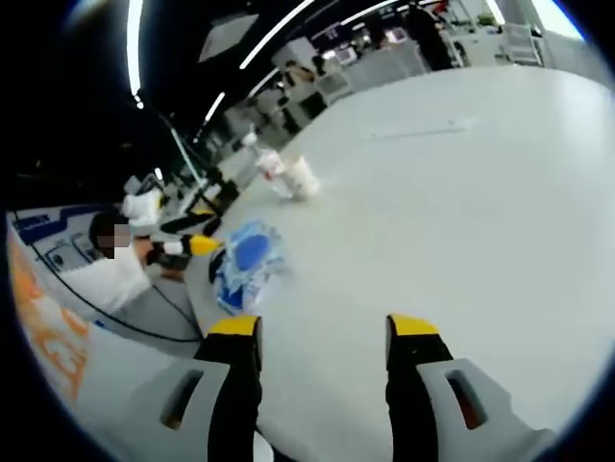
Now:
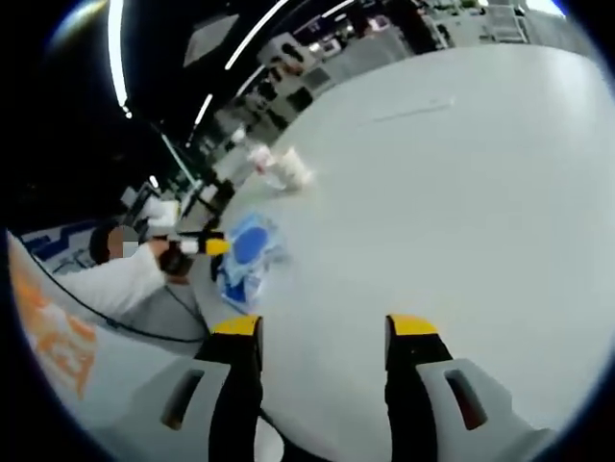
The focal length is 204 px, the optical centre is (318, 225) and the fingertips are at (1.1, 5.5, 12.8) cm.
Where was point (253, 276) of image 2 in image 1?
[252, 285]
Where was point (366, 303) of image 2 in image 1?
[367, 315]
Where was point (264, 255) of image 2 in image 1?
[265, 265]
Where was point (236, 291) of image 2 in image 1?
[234, 297]
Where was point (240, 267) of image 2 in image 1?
[240, 273]
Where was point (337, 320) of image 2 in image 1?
[337, 334]
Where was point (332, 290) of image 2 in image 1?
[334, 305]
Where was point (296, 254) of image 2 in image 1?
[298, 266]
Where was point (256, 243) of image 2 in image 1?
[257, 251]
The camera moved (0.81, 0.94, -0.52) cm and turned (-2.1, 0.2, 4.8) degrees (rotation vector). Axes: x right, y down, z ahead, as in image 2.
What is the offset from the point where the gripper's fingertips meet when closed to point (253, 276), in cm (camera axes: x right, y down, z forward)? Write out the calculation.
Same point in image 1: (252, 285)
Lens distortion: small
Corrected for the turn = (252, 285) rotated by (2.1, -0.2, -4.8) degrees = (257, 282)
Shift in y = 282 − 276 = 6 px, too small to triangulate
Depth by eye ≈ 28.9 cm
Right of the camera ≈ -9.8 cm
Down from the camera ≈ 7.8 cm
Offset = (right, down, depth) − fingertips = (-9.8, 7.8, 28.9) − (1.1, 5.5, 12.8) = (-10.9, 2.3, 16.1) cm
Would the fingertips close on that exact spot? no
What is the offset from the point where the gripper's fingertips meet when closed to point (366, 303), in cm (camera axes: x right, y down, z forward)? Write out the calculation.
Same point in image 1: (367, 315)
Lens distortion: small
Corrected for the turn = (367, 315) rotated by (2.1, -0.2, -4.8) degrees = (372, 302)
Shift in x = 372 − 366 = 6 px, too small to triangulate
Depth by eye ≈ 19.3 cm
Right of the camera ≈ 4.9 cm
Down from the camera ≈ 8.0 cm
Offset = (right, down, depth) − fingertips = (4.9, 8.0, 19.3) − (1.1, 5.5, 12.8) = (3.8, 2.5, 6.5) cm
Would the fingertips close on that exact spot? no
